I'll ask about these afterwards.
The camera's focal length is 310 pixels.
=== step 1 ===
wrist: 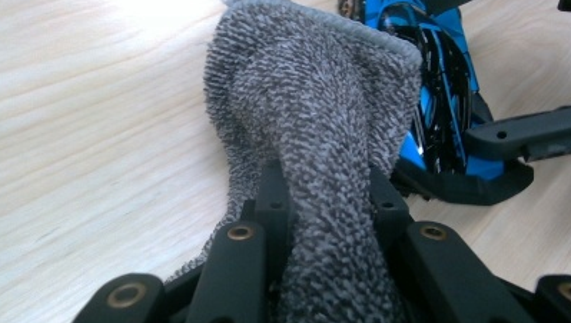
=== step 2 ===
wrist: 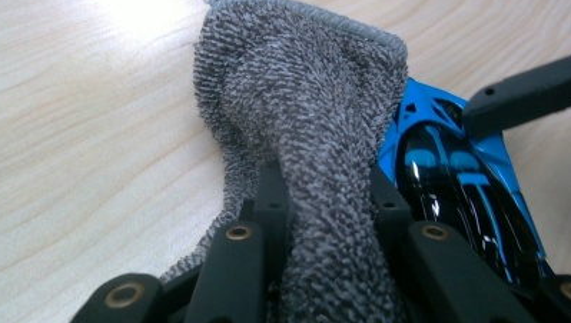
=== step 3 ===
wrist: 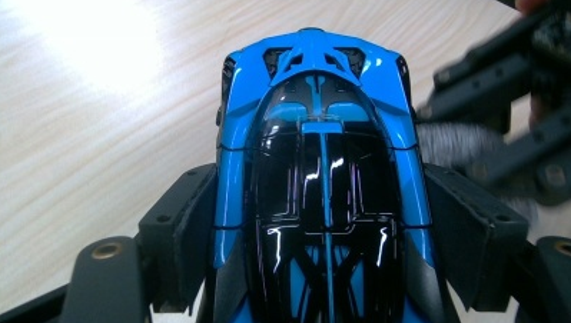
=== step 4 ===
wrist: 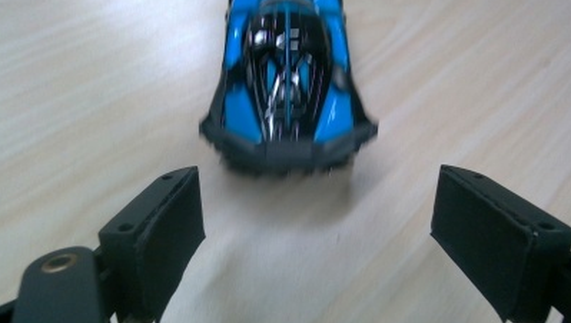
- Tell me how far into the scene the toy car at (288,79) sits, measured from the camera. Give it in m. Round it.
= 0.14
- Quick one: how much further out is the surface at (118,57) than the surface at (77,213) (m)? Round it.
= 0.05
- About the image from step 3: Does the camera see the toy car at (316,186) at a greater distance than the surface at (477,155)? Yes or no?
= no
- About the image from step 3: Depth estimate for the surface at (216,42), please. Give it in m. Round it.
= 0.28
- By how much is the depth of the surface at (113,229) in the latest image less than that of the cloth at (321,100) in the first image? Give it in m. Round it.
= 0.02
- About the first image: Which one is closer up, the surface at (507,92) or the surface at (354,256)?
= surface at (354,256)
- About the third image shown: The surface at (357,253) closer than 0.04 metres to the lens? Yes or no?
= no
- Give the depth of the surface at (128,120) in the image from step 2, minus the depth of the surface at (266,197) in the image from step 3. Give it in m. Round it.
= 0.05
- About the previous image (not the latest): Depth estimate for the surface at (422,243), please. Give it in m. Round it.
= 0.08
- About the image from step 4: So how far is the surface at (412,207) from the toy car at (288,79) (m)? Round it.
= 0.08
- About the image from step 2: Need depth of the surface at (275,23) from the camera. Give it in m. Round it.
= 0.09
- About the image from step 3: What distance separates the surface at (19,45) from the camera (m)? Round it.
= 0.25
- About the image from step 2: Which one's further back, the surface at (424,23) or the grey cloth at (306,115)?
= surface at (424,23)
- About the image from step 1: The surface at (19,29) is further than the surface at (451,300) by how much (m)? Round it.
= 0.10
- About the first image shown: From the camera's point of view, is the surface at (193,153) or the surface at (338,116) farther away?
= surface at (193,153)
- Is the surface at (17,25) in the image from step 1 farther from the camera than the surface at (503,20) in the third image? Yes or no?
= no
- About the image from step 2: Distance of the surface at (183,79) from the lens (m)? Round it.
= 0.15
